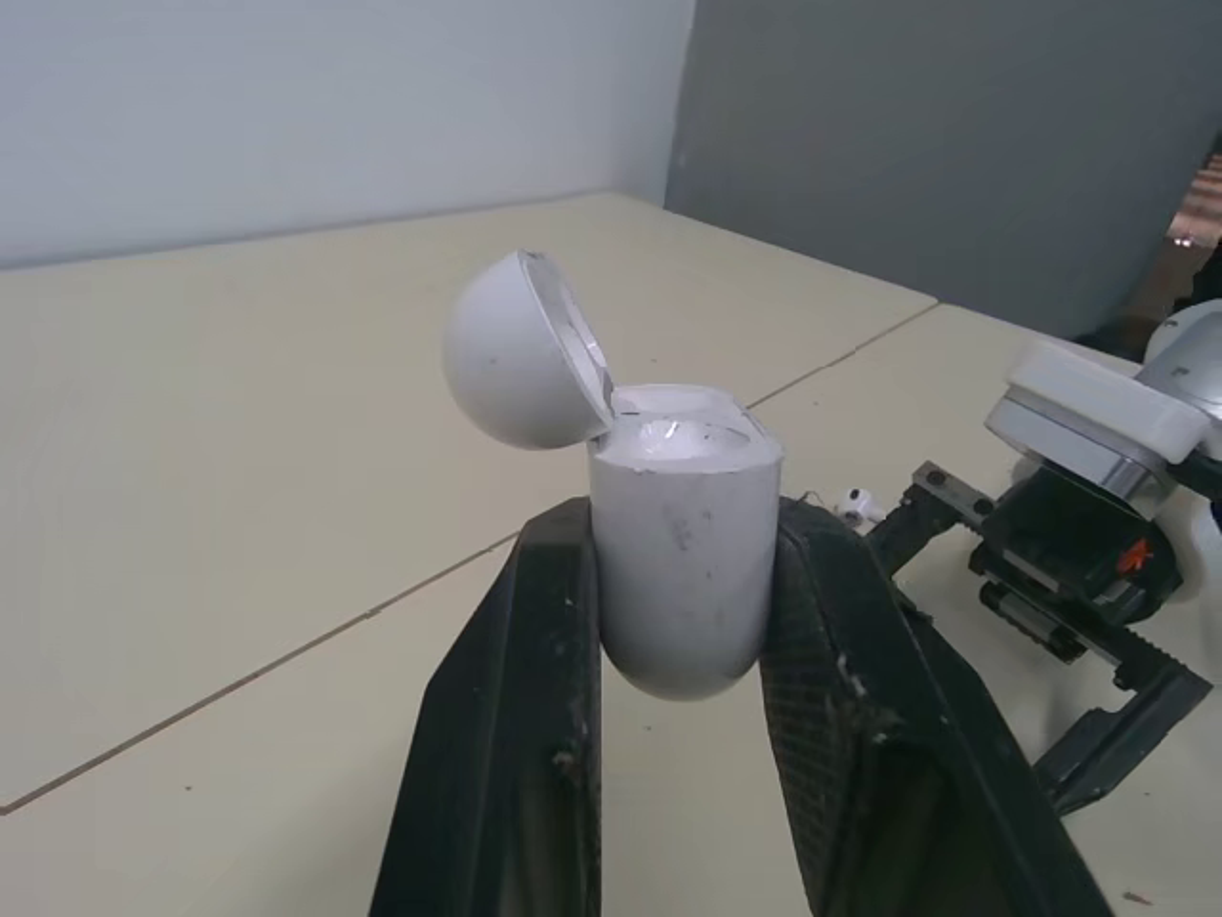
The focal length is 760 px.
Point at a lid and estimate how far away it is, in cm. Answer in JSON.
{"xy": [527, 377], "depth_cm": 7.5}
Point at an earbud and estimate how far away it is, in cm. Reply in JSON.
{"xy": [854, 507], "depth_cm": 33.0}
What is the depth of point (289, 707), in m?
0.220
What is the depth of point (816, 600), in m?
0.069
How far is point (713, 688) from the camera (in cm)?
8.1
